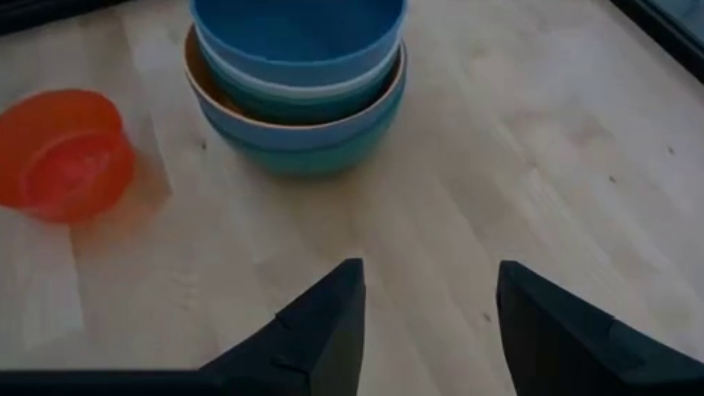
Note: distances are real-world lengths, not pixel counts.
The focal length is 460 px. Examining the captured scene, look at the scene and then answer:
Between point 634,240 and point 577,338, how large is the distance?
0.357 meters

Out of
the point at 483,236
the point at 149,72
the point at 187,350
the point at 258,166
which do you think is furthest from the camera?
the point at 149,72

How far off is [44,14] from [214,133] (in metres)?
0.268

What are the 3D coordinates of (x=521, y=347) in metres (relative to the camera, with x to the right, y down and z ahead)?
(0.033, 0.029, 0.086)

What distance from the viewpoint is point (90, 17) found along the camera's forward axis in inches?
21.07

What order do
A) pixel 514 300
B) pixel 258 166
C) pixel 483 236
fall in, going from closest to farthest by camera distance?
pixel 514 300 → pixel 483 236 → pixel 258 166

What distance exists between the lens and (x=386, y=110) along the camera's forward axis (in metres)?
0.347

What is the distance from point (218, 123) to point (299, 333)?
295 millimetres

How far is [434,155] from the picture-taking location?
41.4 centimetres

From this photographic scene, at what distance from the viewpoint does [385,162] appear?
0.413 meters

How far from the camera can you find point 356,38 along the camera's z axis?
35.3cm

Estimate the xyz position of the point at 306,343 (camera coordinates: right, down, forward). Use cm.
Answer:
(-0.7, 2.1, 6.7)

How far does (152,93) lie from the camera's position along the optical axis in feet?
1.548

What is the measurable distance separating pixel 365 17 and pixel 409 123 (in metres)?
0.118

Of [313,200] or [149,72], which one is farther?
[149,72]

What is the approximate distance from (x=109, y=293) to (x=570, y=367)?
376 millimetres

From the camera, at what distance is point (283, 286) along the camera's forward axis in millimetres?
360

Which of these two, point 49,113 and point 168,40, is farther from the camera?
point 168,40

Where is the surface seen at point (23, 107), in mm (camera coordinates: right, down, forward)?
(-280, -77, 409)

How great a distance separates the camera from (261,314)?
0.350 meters

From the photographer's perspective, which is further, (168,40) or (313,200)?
(168,40)

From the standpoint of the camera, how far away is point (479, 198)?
0.389 metres
